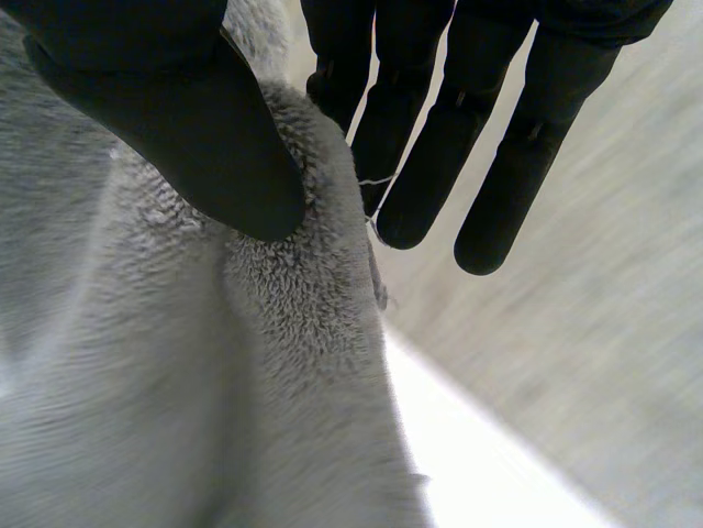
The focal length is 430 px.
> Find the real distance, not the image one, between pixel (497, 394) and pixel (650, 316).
214mm
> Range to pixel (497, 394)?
600mm
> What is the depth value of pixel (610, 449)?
524mm
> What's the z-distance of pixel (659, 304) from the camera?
498mm
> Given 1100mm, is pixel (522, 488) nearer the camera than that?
yes
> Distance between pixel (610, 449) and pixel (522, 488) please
121mm
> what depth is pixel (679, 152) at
490mm
